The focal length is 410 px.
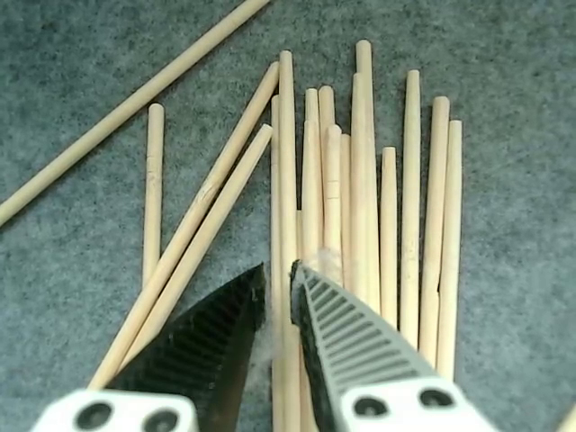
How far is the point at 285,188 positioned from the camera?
5.27 inches

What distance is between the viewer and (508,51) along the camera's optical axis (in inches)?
5.60

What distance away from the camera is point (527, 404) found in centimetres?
13.3

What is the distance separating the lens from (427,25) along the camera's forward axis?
144 mm

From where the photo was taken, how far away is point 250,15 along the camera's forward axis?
5.74 inches

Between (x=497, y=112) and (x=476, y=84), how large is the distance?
0.012m

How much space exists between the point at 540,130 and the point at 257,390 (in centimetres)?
12.8

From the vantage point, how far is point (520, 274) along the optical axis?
136 millimetres

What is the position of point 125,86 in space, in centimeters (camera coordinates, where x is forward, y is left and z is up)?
(14.7, 5.6, 4.4)

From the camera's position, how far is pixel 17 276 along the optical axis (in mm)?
140

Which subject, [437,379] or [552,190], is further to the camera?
[552,190]

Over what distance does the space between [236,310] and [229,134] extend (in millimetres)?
64

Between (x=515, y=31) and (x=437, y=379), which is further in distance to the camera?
(x=515, y=31)

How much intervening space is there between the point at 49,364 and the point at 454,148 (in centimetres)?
15.3

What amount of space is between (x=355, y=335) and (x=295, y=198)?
0.054 m

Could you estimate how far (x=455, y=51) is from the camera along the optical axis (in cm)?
14.3

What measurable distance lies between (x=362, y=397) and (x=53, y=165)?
12.4 cm

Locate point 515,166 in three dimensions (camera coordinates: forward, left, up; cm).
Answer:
(13.9, -7.9, 1.5)

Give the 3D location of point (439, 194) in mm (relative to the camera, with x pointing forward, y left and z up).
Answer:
(136, -52, 5)

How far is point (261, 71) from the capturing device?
0.477ft
